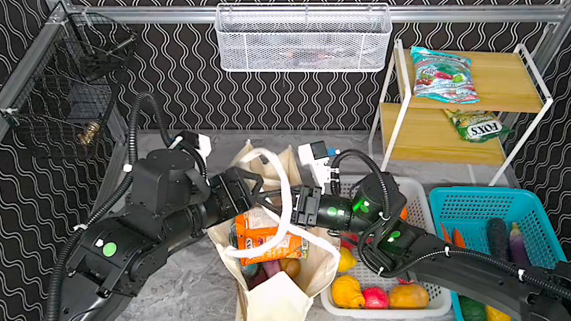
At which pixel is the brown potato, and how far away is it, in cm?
(292, 266), 85.7 cm
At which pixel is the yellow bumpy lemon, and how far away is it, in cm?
(347, 293), 84.5 cm
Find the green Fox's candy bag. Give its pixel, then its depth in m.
(476, 126), 0.978 m
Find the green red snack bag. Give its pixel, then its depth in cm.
(445, 78), 82.0 cm
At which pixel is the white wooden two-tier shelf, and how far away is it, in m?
(458, 133), 0.992 m
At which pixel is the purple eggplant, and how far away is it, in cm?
(516, 238), 95.7 cm
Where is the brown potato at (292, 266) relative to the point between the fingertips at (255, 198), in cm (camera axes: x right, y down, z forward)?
6.4, 15.9, 19.7
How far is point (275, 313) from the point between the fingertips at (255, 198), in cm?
25.0
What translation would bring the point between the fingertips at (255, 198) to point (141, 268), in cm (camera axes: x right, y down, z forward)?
-10.6, 6.3, -22.5
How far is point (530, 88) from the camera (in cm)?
85.5
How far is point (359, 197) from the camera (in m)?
0.582
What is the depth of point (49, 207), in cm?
91.3
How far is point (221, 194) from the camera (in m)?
0.560
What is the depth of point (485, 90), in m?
0.848
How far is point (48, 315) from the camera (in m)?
0.408
